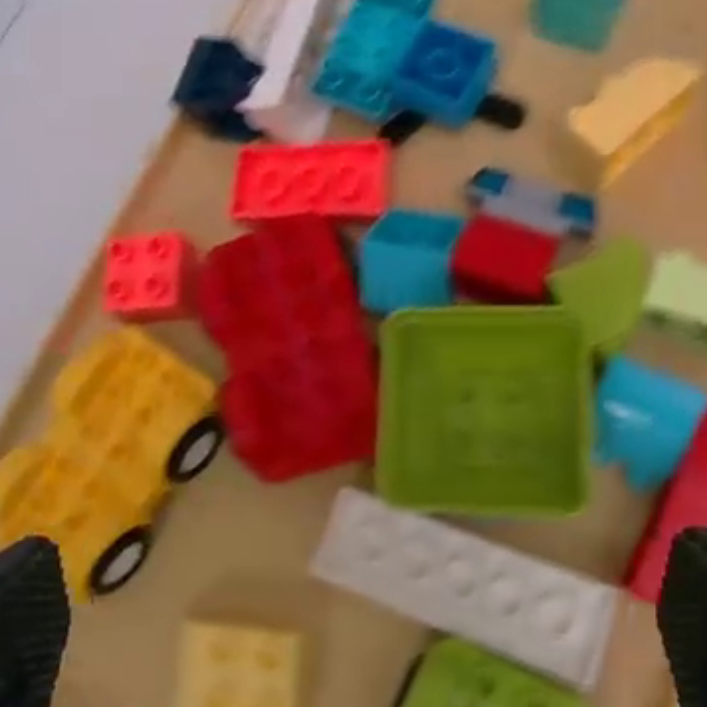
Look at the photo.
From the camera's view, which way should the gripper move to get away from the yellow block at [236, 672]: right or left?
a. right
b. left

a

Say someone nudges the yellow block at [236, 672] straight away from the middle of the picture. Would it slide left or right?
a. left
b. right

a

